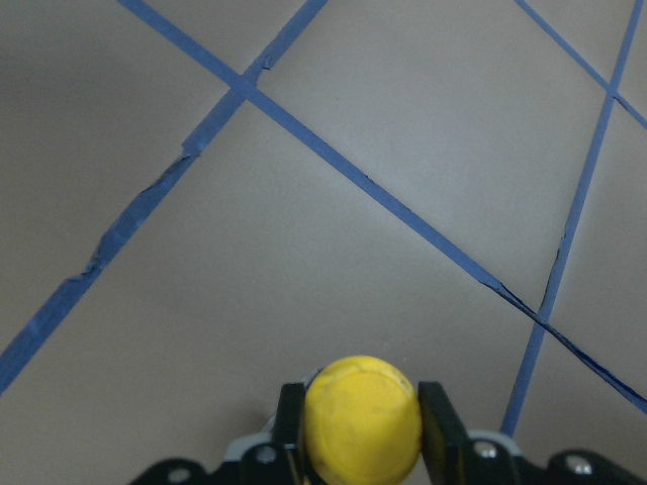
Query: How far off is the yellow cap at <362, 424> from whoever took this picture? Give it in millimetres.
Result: 143 millimeters
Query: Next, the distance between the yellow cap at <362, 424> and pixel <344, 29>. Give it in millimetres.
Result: 250 millimeters
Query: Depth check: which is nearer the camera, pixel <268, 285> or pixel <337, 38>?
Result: Pixel <268, 285>
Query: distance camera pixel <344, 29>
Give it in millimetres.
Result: 303 millimeters
